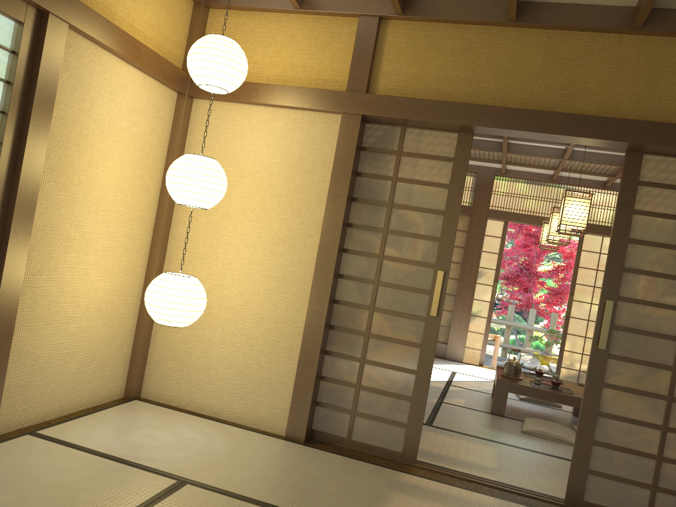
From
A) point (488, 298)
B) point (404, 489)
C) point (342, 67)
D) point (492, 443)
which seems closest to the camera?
point (404, 489)

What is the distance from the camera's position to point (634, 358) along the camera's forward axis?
3562mm

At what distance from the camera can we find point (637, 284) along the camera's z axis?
358cm

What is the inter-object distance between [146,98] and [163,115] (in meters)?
0.23

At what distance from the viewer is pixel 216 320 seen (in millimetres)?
4166

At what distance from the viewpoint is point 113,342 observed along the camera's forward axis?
13.1 ft

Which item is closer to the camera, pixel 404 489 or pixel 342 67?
pixel 404 489

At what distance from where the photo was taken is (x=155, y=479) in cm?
294

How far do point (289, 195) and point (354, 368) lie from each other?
128 centimetres

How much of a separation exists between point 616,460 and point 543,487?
528 mm

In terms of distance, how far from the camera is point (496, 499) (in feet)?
11.4

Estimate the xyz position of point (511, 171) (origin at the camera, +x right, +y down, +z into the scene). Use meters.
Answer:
(2.60, -1.23, 8.78)

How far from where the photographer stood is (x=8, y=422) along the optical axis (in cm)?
322

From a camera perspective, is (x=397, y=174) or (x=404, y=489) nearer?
(x=404, y=489)

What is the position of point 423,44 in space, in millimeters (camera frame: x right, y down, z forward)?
(566, -1383, 3874)

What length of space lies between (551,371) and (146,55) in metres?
9.01

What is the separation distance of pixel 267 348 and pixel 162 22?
231cm

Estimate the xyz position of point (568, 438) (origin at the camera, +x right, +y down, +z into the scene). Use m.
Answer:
(2.01, 1.61, 5.10)

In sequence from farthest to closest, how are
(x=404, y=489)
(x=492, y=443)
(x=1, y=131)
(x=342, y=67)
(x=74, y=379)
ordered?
(x=492, y=443) > (x=342, y=67) > (x=74, y=379) > (x=404, y=489) > (x=1, y=131)

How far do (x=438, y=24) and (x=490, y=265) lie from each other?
5.65 m

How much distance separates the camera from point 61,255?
3388 mm

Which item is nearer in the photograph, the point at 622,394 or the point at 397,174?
the point at 622,394

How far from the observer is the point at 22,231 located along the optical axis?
9.92 feet
